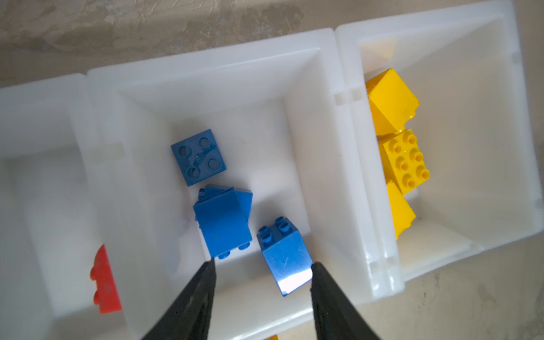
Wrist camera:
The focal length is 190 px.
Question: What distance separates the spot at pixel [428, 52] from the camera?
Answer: I'd estimate 156 mm.

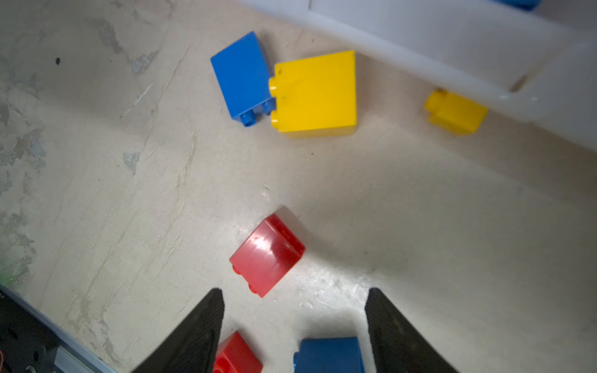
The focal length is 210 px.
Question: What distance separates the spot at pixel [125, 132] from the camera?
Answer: I'd estimate 168 mm.

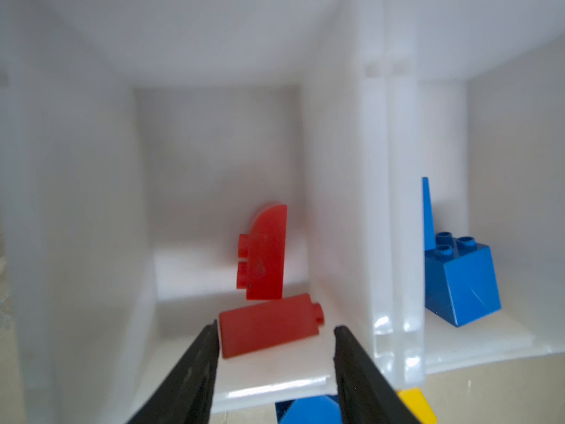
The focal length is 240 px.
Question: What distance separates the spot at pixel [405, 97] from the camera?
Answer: I'd estimate 81 mm.

